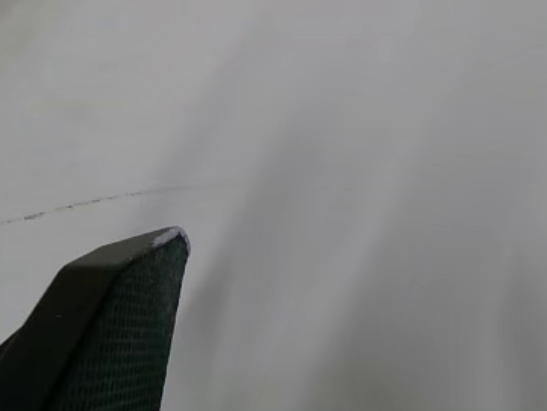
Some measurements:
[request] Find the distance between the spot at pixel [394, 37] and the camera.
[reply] 17.3 cm
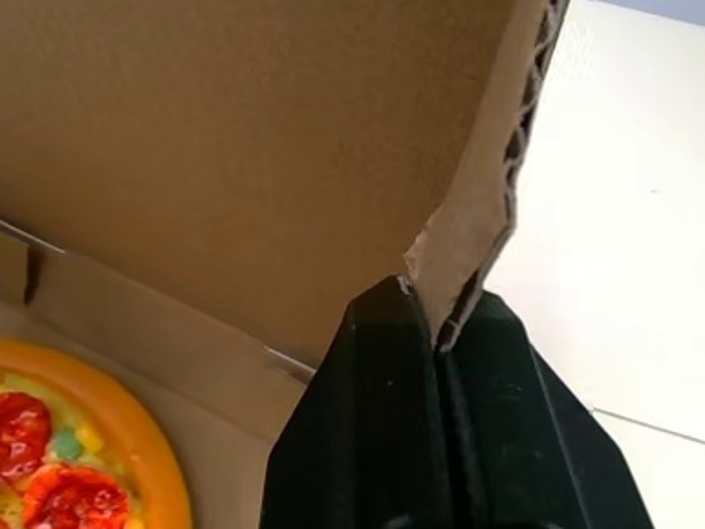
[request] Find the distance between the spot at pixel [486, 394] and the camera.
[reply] 6.8 cm
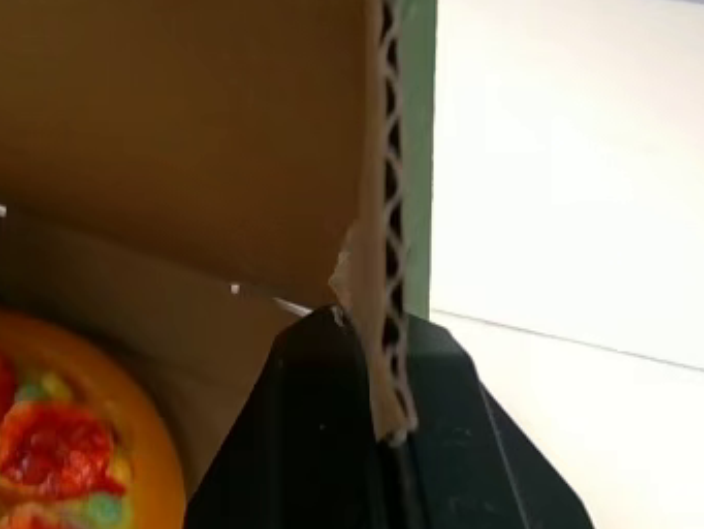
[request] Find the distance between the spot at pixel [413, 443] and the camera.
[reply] 6.7 cm
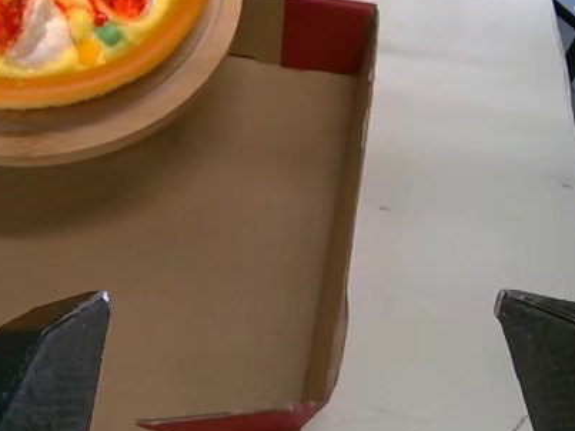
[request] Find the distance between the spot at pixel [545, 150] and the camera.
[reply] 30.2 cm
